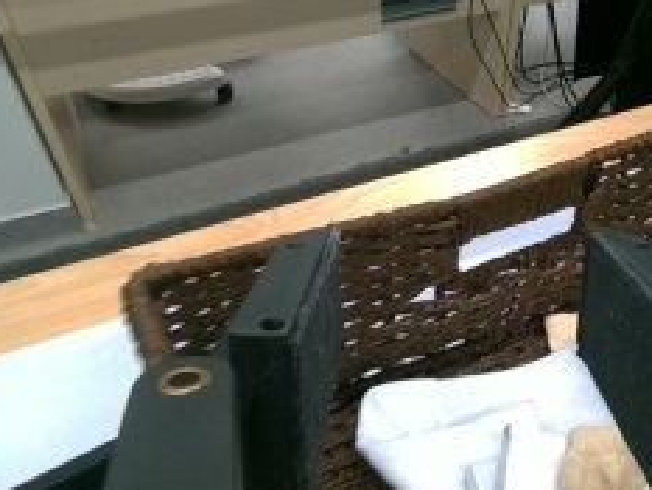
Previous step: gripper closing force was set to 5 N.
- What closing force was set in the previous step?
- The closing force was set to 5 N.
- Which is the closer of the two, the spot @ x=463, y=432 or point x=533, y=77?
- The spot @ x=463, y=432.
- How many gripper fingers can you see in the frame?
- two
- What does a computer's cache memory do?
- It keeps frequently used data close to the processor so it can be accessed faster.
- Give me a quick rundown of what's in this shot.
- A dark gripper reaches into a brown woven basket holding white and tan soft items on a light wood surface, with a desk, cables and grey floor in the background.
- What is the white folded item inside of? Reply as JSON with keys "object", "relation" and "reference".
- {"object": "white folded item", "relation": "in", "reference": "brown woven basket"}
